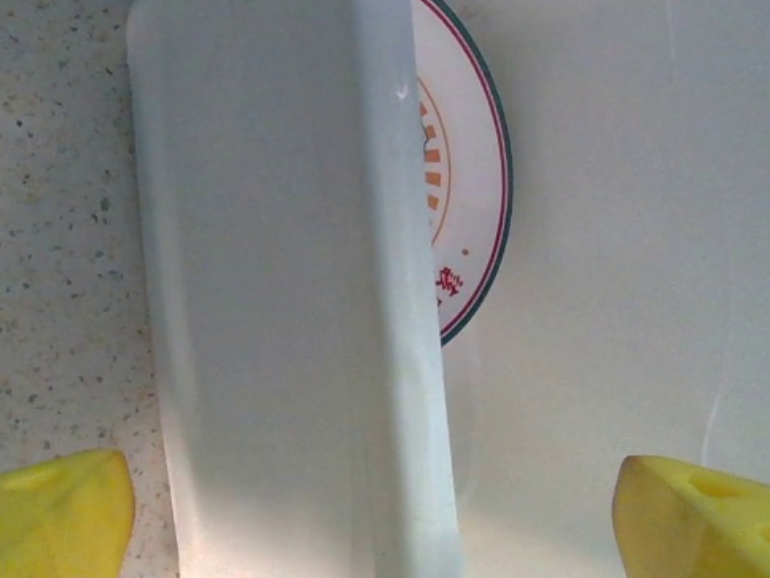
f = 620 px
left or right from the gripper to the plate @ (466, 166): right
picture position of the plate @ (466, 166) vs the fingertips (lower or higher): higher
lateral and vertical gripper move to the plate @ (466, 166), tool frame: 1.8 inches right, 1.0 inches down
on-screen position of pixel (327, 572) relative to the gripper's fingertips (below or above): below
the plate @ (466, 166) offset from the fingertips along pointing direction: 9.1 inches
